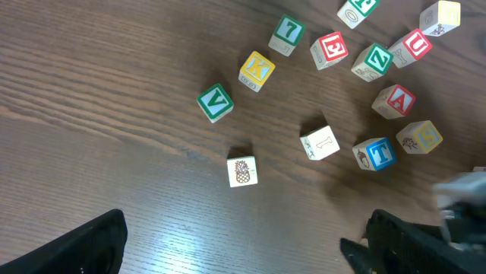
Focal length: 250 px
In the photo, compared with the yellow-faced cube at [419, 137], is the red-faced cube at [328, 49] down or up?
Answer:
up
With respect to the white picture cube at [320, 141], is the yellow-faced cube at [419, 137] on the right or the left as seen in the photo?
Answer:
right
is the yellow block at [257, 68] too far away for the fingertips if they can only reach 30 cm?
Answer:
no
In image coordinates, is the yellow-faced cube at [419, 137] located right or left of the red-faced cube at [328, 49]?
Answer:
right
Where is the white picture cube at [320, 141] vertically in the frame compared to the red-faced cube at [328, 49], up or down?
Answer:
down
